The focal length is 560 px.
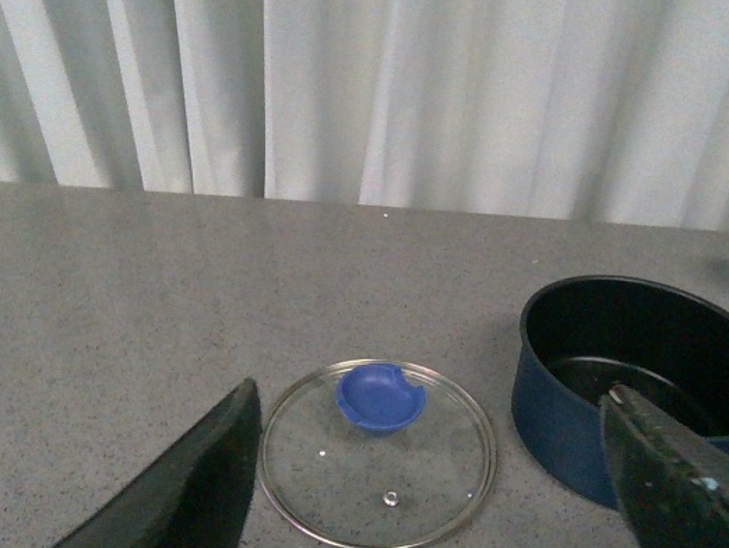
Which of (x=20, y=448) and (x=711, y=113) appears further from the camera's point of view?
(x=711, y=113)

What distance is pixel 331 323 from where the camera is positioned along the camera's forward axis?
528 mm

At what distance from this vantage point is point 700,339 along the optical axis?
0.41 metres

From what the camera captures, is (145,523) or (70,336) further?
(70,336)

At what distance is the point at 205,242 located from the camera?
2.209 feet

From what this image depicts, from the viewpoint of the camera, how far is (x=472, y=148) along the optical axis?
2.321 ft

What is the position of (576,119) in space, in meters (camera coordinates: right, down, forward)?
(0.252, -0.183, 0.658)

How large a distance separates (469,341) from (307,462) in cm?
19.4

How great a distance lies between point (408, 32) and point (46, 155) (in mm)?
541

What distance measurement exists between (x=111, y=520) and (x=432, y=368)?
420 mm

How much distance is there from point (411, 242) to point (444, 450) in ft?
1.06

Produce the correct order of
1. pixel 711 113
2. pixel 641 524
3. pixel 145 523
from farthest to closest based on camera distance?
pixel 711 113
pixel 641 524
pixel 145 523

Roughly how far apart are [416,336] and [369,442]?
137 millimetres

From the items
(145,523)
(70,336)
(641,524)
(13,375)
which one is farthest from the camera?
(70,336)

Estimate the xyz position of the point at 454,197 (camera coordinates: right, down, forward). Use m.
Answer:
(0.122, -0.103, 0.756)

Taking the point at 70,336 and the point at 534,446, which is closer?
the point at 534,446

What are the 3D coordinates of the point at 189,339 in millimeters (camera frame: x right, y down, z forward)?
(-159, 59, 508)

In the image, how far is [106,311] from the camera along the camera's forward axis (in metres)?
0.55

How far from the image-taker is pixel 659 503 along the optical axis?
8.1cm

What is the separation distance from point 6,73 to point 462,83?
1.952 ft

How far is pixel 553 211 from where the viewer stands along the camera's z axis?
0.73 m

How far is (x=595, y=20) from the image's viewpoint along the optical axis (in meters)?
0.60

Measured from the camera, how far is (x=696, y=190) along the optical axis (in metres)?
0.70
